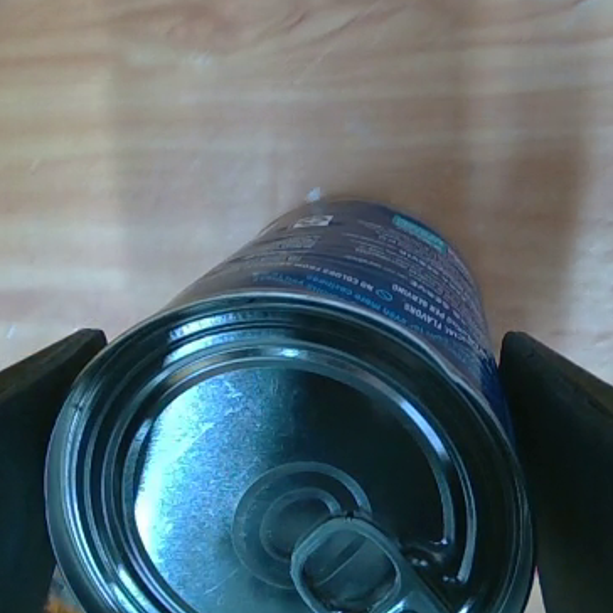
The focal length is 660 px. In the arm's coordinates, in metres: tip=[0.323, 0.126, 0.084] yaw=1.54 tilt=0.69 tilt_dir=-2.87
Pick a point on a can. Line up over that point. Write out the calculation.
Can: pixel (287, 485)
Going straight down, the gripper lands at: (300, 349)
Offset right in the picture ≈ 0.006 m
Offset up in the picture ≈ -0.016 m
Picture right, in the arm's axes = (cos(yaw), sin(yaw)) = (cos(1.54), sin(1.54)) = (0.031, 1.000)
Picture up, in the arm's axes = (-sin(yaw), cos(yaw)) = (-1.000, 0.031)
Move = offset right × picture right + offset up × picture up = 0.006 × (0.031, 1.000) + (-0.016) × (-1.000, 0.031) = (0.016, 0.006) m
Goal = tip + move = (0.323, 0.126) + (0.016, 0.006) = (0.339, 0.132) m
Distance to move = √(0.016² + 0.006²) = 0.017 m
Lined up before the move (within 0.02 m)? 0.017 < 0.02, so yes
